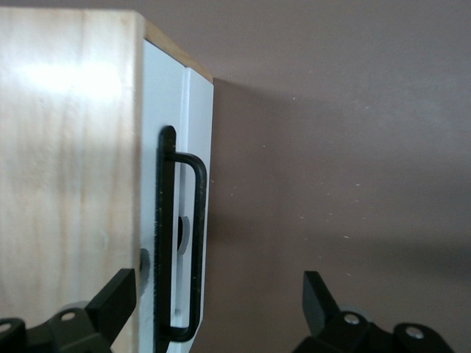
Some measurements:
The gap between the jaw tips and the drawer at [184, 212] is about 97 millimeters.
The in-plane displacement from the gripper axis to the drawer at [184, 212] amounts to 36 millimeters left and 26 millimeters up.
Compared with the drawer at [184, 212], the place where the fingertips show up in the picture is lower.
